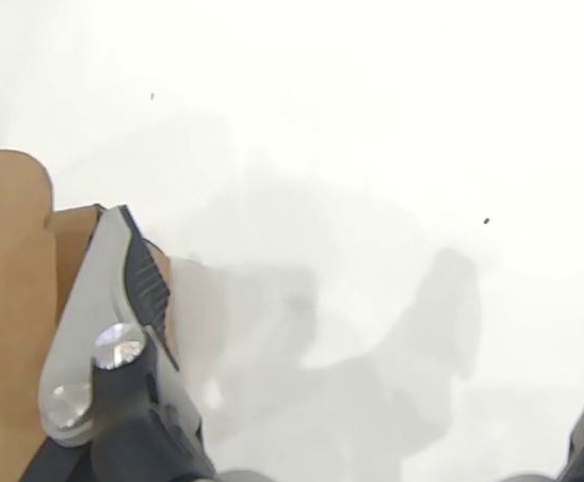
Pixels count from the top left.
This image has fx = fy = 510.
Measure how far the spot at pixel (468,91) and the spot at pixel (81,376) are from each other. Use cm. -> 23.1 centimeters
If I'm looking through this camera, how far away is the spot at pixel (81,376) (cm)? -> 9.0 centimeters
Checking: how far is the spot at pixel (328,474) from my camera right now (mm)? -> 214 millimeters
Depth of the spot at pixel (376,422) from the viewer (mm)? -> 218 millimeters
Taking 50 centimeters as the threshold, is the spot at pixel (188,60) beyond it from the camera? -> no
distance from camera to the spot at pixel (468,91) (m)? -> 0.253 meters
